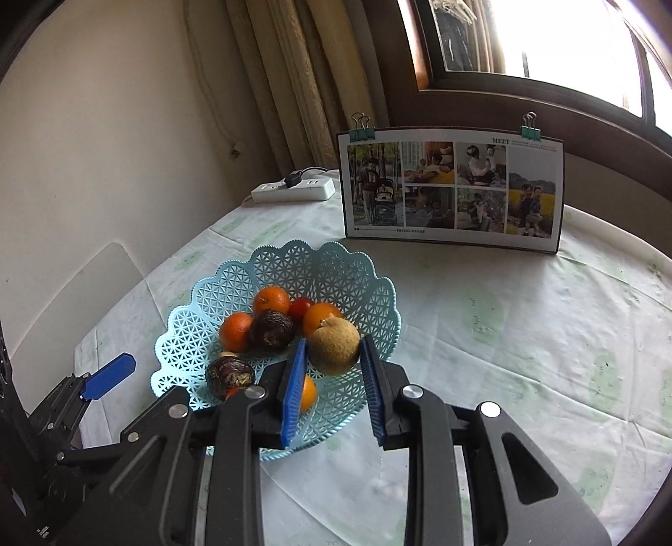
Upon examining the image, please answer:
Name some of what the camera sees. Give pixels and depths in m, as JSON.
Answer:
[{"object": "brown fruit", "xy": [334, 345], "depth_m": 0.111}, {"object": "tabletop", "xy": [525, 336], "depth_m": 0.180}, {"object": "blue basket", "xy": [235, 290], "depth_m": 0.268}]

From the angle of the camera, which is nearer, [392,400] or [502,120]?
[392,400]

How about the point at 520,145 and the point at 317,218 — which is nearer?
the point at 520,145

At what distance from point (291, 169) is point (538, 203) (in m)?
0.779

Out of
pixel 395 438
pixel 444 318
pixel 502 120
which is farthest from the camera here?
pixel 502 120

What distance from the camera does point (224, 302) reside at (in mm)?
261

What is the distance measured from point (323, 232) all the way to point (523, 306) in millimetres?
285

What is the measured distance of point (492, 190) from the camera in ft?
0.814

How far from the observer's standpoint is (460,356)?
18.9 centimetres

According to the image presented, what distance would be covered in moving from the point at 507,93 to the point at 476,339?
69.6cm

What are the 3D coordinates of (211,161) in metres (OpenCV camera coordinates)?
(-0.393, -0.373, 0.703)

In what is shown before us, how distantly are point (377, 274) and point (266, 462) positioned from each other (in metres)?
0.220

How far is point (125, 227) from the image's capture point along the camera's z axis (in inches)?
22.19

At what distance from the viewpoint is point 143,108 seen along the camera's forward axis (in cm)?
46.5

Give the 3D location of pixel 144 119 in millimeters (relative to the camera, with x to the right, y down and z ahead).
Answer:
(-547, -457, 486)

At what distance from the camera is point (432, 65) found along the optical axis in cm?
53.9

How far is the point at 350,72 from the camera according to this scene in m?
0.541

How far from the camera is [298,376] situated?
96mm
